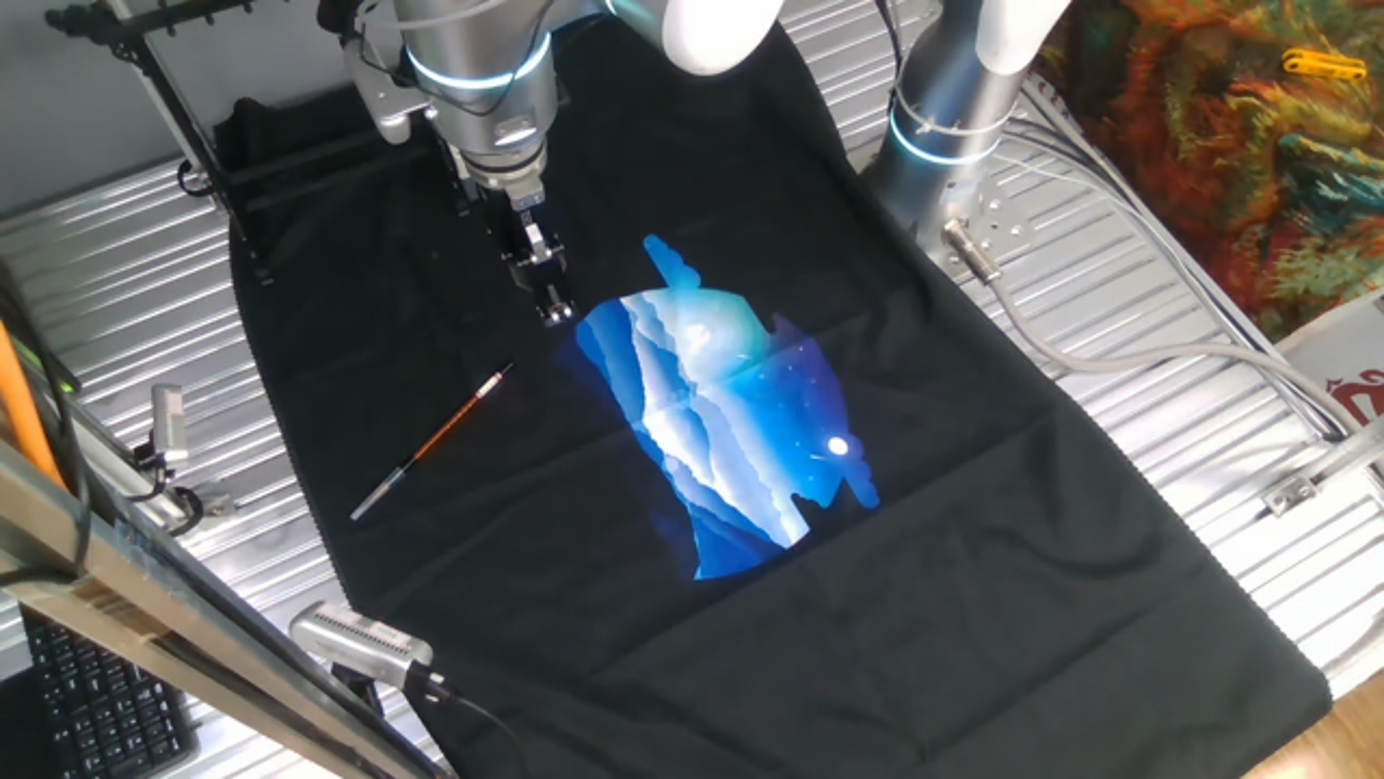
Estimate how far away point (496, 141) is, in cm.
73.4
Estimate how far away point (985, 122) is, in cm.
103.4
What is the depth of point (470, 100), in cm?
70.1
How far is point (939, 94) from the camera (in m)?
1.011
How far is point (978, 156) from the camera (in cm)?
108.5
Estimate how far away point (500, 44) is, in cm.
65.9
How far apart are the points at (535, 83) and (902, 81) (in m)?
0.495
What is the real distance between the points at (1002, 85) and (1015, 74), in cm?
1.6
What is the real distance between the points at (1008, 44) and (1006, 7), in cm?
5.5
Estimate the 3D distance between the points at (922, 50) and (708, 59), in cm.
44.2
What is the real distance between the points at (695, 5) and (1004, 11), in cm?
40.3
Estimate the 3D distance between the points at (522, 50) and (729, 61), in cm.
14.1
